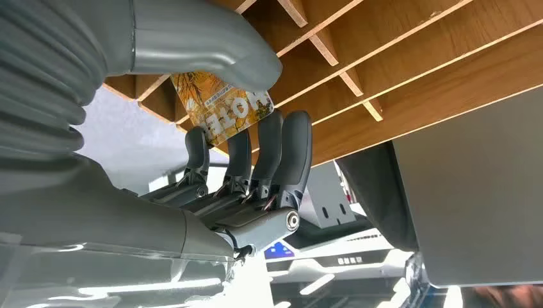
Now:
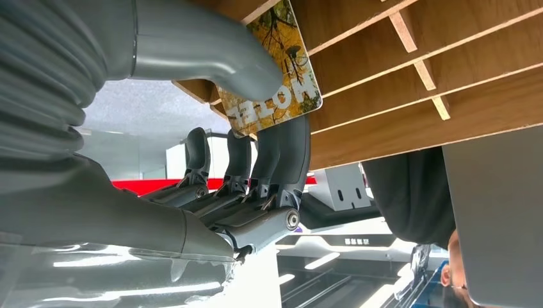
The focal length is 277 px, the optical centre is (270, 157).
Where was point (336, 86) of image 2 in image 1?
[281, 99]
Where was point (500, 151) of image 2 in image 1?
[439, 147]
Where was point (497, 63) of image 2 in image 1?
[405, 70]
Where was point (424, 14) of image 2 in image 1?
[341, 35]
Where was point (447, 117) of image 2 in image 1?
[380, 118]
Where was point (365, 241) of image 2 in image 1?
[358, 259]
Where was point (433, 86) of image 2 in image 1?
[360, 93]
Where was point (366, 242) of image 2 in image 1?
[359, 260]
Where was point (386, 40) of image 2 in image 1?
[316, 57]
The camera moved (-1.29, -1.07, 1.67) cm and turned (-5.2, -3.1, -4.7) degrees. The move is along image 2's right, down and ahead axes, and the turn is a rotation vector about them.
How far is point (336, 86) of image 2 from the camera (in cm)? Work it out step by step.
In image 1: (281, 99)
Lens distortion: small
With the camera's turn undone = (281, 99) rotated by (5.2, 3.1, 4.7) degrees = (302, 74)
Parallax in x = 302 - 336 = -34 px
Pixels from centre = 302 - 270 = 32 px
Depth = (focal length · move right - pixels from centre · move ahead) / parallax = (277 · (-1.29) - 32 · 1.67) / (-34) = (-357.33 - 53.44) / (-34) = -410.77 / (-34) = 12.1 cm
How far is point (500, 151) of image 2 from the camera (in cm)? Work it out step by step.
In image 1: (439, 147)
Lens distortion: small
With the camera's turn undone = (439, 147) rotated by (5.2, 3.1, 4.7) degrees = (463, 136)
Parallax in x = 463 - 500 = -37 px
Pixels from centre = 463 - 270 = 193 px
Depth = (focal length · move right - pixels from centre · move ahead) / parallax = (277 · (-1.29) - 193 · 1.67) / (-37) = (-357.33 - 322.31) / (-37) = -679.64 / (-37) = 18.4 cm
